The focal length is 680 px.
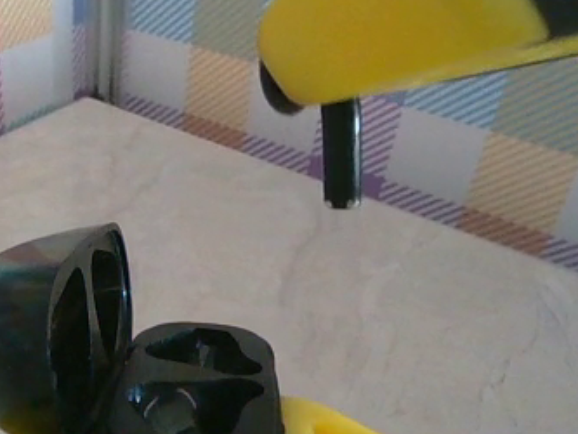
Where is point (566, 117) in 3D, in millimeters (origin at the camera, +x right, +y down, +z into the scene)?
(258, -95, 683)

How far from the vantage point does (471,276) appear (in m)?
0.624

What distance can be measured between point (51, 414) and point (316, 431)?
0.031 m

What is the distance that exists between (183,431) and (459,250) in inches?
23.78

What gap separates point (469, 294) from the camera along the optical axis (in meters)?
0.602

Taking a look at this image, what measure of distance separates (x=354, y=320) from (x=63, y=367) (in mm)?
485

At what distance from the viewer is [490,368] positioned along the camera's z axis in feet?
1.727

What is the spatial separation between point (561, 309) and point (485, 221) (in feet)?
0.557

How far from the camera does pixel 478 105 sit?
71.0cm

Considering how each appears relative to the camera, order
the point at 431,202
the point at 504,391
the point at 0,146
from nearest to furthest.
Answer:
the point at 504,391
the point at 0,146
the point at 431,202

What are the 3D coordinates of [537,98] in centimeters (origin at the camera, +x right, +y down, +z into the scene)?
(23.3, -11.4, 68.7)

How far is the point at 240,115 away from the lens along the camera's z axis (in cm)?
82.8

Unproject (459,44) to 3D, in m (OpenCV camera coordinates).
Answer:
(0.022, -0.022, 0.092)

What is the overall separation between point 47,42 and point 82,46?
68 mm

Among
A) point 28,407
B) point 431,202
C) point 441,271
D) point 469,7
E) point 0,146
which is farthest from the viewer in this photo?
point 431,202

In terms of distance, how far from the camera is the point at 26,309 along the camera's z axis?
2.49 inches

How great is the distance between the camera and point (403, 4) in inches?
3.68

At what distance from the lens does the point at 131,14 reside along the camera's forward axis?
2.709ft

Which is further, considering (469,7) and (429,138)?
(429,138)

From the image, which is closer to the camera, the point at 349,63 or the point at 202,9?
the point at 349,63

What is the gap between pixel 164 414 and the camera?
0.076 metres

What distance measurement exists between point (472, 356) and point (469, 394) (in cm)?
4.2
